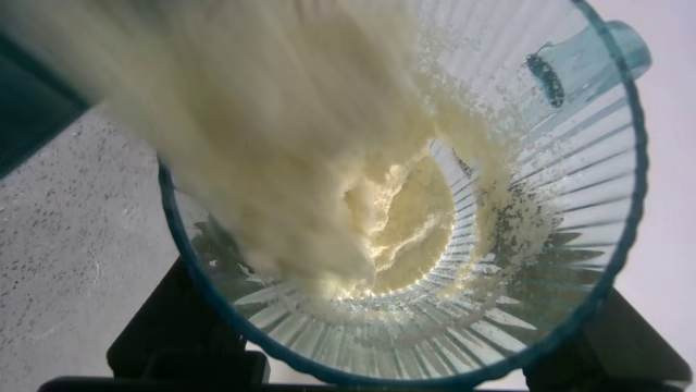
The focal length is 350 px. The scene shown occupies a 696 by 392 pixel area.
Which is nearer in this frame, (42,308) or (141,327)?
(141,327)

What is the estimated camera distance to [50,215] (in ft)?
0.73

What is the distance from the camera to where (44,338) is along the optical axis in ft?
0.92

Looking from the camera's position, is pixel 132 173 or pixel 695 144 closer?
pixel 132 173

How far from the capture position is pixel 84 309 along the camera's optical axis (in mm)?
321

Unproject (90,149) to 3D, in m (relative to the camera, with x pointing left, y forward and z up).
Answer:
(0.167, 0.229, 0.033)

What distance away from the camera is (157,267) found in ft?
1.49

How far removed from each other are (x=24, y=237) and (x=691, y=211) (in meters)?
0.64

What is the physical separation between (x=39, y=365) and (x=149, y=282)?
6.42 inches

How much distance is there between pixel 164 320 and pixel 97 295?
333 mm

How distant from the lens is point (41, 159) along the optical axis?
0.19 metres

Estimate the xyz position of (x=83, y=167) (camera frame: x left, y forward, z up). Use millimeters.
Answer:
(172, 230, 22)

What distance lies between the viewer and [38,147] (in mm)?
189

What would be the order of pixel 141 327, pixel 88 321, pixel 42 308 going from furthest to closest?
pixel 88 321 > pixel 42 308 > pixel 141 327

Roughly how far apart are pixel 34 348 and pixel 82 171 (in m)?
0.16

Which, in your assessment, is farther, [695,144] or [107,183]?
[695,144]

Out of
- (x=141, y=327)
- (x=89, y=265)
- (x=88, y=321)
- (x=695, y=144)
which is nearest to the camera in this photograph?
(x=141, y=327)

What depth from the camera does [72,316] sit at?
308 millimetres

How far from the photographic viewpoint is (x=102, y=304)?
35.3cm

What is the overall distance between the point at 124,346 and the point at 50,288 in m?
0.26

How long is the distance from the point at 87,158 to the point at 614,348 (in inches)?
11.02

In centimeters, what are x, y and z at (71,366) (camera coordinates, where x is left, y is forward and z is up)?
(28.0, 35.6, -17.0)

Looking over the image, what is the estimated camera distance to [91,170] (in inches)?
9.43
